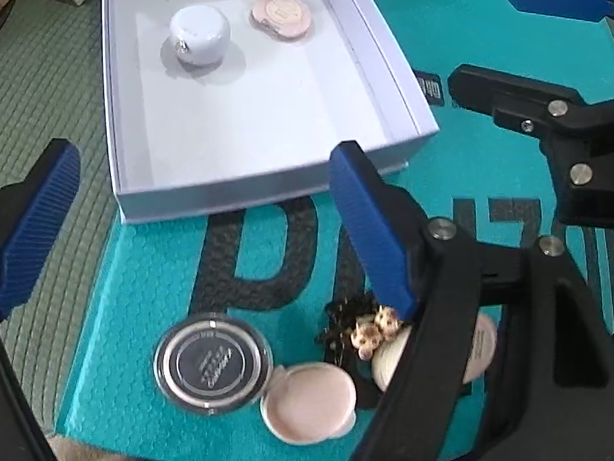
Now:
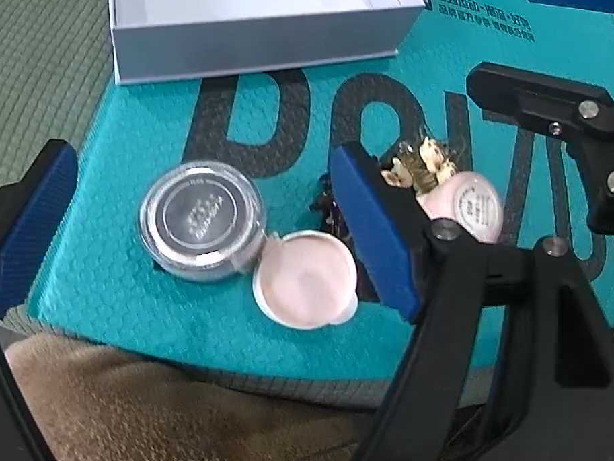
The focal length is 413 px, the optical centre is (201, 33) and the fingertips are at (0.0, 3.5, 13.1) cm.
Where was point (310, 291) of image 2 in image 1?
[313, 413]
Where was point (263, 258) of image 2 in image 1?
[270, 389]
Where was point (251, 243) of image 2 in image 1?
[260, 385]
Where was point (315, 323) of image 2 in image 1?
[317, 438]
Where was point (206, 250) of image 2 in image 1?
[218, 396]
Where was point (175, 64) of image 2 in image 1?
[181, 210]
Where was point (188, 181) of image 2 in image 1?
[198, 334]
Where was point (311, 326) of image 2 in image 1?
[314, 441]
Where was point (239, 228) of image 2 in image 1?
[248, 376]
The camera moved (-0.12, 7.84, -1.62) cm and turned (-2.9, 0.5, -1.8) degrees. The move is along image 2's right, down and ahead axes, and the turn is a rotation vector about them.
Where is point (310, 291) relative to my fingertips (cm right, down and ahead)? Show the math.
Match in image 1: (313, 413)
Lens distortion: too large to triangulate
Depth by eye ≈ 18.6 cm
Right of the camera ≈ 5.9 cm
Down from the camera ≈ 13.9 cm
Offset = (right, down, depth) - fingertips = (5.9, 13.9, 18.6) - (0.0, 3.5, 13.1) = (5.9, 10.4, 5.5) cm
If I closed now, would that point be between the fingertips? no
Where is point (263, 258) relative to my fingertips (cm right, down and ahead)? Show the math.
Match in image 1: (270, 389)
Lens distortion: too large to triangulate
Depth by eye ≈ 19.8 cm
Right of the camera ≈ 3.3 cm
Down from the camera ≈ 12.1 cm
Offset = (right, down, depth) - fingertips = (3.3, 12.1, 19.8) - (0.0, 3.5, 13.1) = (3.3, 8.6, 6.7) cm
If I closed now, would that point be between the fingertips? no
